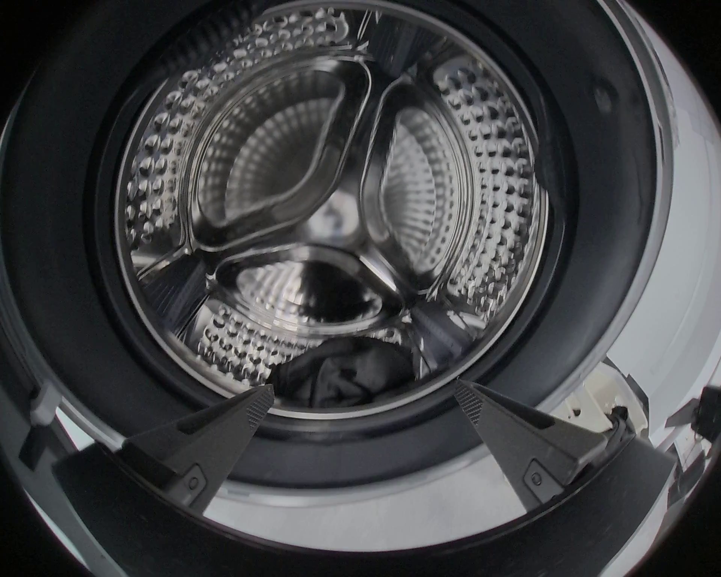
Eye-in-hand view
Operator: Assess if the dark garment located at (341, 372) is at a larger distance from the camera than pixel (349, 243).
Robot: no
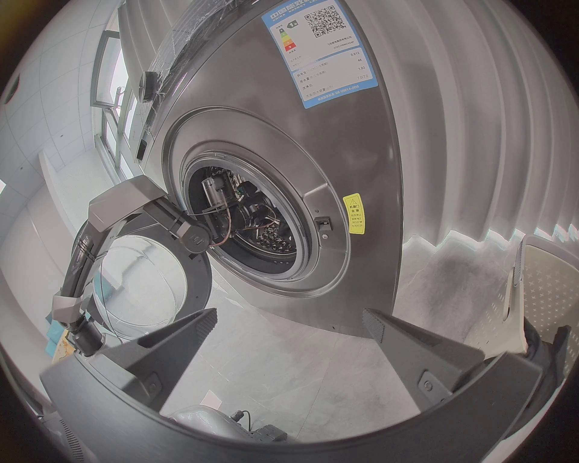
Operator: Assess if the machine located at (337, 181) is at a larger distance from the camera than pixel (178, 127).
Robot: no
